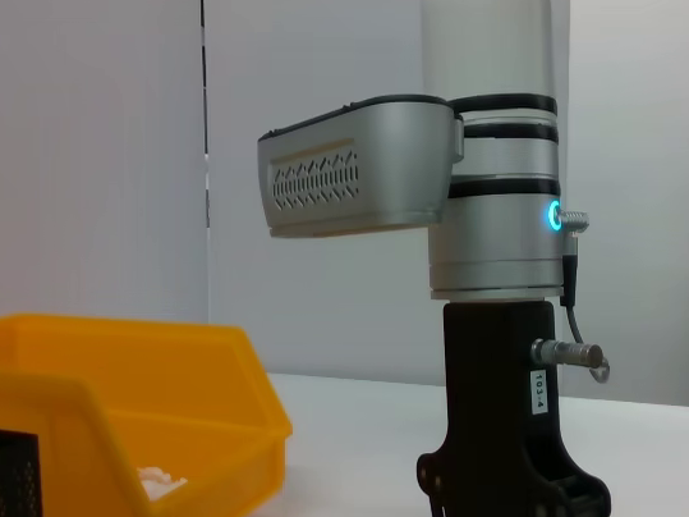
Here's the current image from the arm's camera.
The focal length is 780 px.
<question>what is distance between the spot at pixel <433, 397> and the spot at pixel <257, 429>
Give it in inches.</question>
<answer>12.8 in</answer>
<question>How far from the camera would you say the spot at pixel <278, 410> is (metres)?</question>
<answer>0.470 m</answer>
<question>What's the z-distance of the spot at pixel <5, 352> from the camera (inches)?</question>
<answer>20.8 in</answer>
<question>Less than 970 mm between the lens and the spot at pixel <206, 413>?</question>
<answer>Yes</answer>
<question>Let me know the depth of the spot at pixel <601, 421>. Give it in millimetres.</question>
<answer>677 mm</answer>
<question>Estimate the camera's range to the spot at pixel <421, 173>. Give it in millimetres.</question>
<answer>283 mm</answer>
